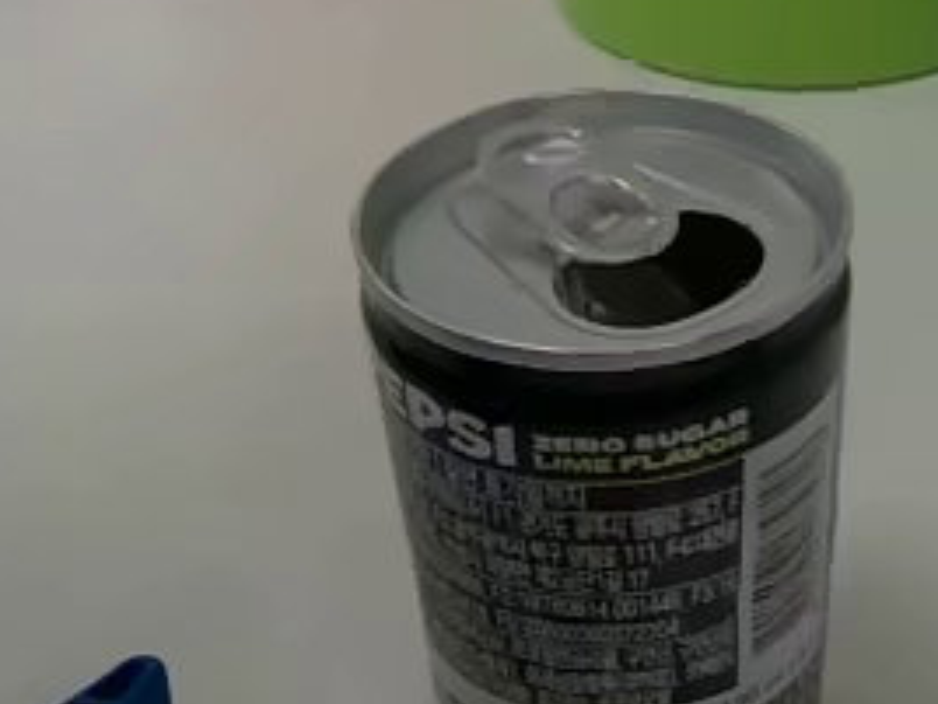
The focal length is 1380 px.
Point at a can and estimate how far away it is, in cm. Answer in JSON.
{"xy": [610, 397], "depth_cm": 12.6}
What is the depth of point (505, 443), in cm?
13.0
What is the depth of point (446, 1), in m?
0.44
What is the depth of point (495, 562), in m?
0.14
